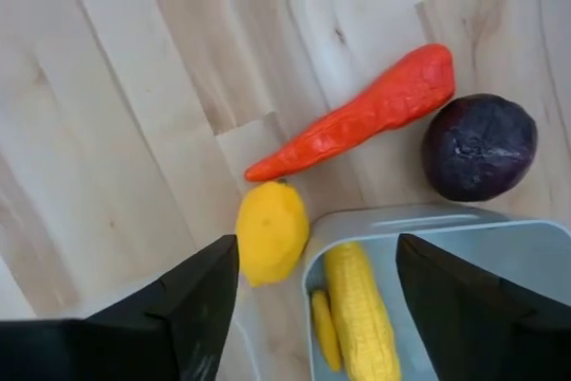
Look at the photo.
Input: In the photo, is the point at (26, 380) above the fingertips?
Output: No.
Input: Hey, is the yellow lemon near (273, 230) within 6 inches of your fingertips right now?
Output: Yes
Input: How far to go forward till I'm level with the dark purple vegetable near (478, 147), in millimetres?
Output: I'd say 86 millimetres.
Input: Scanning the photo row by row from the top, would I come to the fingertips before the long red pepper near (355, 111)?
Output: No.
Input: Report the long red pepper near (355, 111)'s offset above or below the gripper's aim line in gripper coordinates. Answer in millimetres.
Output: Go 29 millimetres up.
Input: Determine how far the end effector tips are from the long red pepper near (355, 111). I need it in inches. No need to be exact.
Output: Estimated at 5 inches.
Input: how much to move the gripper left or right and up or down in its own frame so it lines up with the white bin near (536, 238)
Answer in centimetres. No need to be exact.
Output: To center the white bin near (536, 238) on the tool axis, the gripper moves 12 centimetres to the right and 3 centimetres down.
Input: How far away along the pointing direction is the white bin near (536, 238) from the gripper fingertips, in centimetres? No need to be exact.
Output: 6 centimetres along the approach axis.
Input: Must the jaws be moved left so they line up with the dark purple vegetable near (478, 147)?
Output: No
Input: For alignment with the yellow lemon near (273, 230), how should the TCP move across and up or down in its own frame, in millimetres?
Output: Go 18 millimetres to the left and 35 millimetres down.
